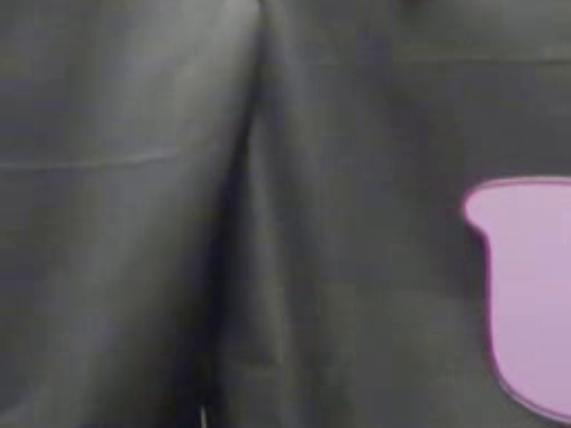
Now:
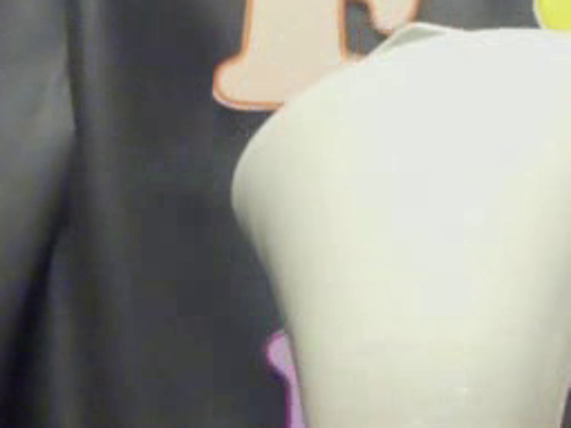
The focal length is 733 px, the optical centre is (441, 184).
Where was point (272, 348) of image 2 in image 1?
[468, 204]
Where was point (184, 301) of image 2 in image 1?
[385, 168]
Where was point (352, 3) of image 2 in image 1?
out of view
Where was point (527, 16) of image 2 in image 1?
out of view
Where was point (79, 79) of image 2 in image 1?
out of view
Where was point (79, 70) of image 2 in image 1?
out of view
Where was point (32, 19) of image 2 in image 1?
out of view
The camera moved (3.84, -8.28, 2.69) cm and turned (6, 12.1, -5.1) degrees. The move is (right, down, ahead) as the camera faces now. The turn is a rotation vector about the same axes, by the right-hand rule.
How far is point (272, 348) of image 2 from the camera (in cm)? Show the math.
In image 1: (468, 204)
Lens distortion: too large to triangulate
Depth by eye ≈ 65.6 cm
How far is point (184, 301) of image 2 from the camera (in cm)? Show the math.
In image 1: (385, 168)
Lens distortion: too large to triangulate
Depth by eye ≈ 65.0 cm
